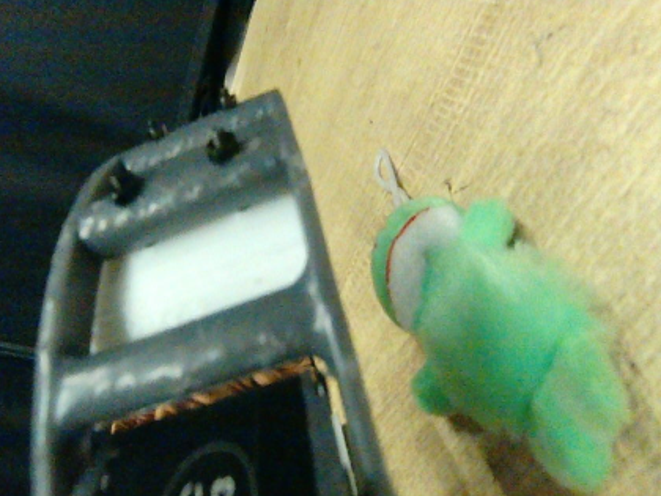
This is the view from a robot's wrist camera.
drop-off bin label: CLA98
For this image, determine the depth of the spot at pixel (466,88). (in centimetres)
16.7 cm.
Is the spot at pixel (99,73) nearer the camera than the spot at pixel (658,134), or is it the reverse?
The spot at pixel (658,134).
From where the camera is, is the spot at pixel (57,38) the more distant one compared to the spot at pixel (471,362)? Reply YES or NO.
YES.
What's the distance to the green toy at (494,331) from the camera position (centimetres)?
10.1 cm.
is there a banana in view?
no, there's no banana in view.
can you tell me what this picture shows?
a blurry close-up of a green plush toy with a white loop lying on a light wooden surface, beside a dark grey gripper part with black screws.
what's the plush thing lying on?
a light wooden surface
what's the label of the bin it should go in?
it should go in the bin labelled CLA98.
